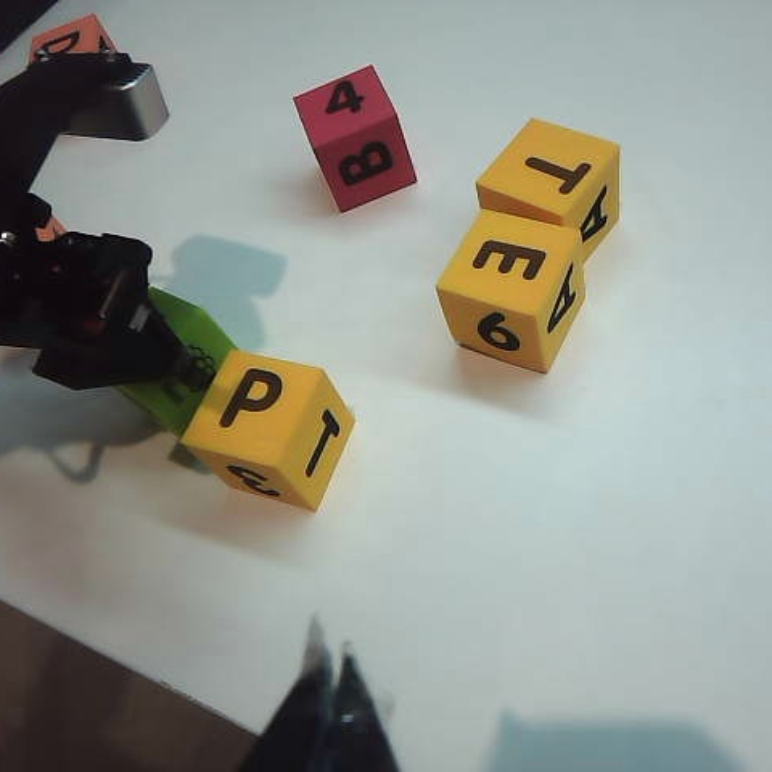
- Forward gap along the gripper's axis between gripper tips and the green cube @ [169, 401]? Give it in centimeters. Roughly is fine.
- 22 centimeters
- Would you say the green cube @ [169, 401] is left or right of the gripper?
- left
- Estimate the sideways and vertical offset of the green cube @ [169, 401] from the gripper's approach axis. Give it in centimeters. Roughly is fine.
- left by 10 centimeters; down by 10 centimeters
